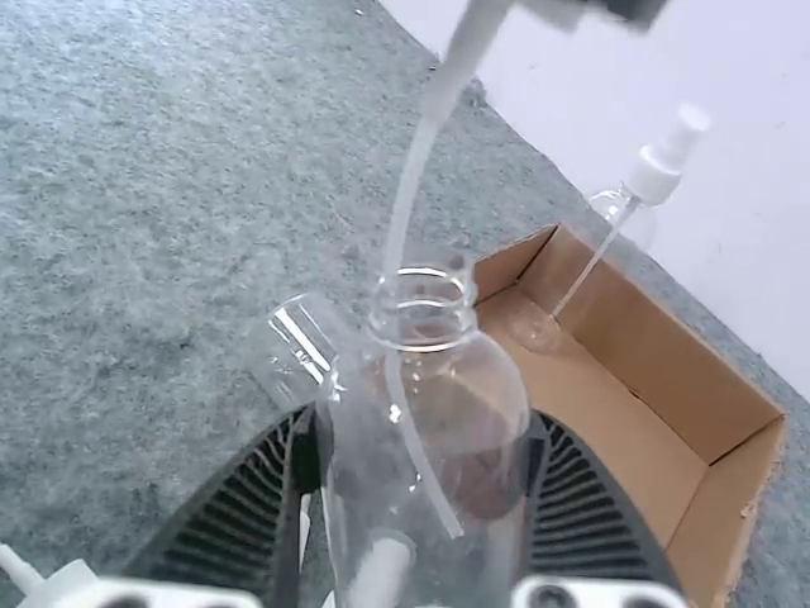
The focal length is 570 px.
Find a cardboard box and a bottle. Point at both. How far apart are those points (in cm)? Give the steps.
Cardboard box: pixel (685, 433), depth ≈ 31.8 cm
Bottle: pixel (462, 405), depth ≈ 11.2 cm
Gap in the image plane ≈ 14.9 cm
Depth gap = 31.8 − 11.2 = 20.6 cm
Distance = √(gap in the image plane² + depth gap²) = √(14.9² + 20.6²) = 25.4 cm
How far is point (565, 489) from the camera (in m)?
0.101
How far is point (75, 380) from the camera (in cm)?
21.0
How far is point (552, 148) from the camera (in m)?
0.514
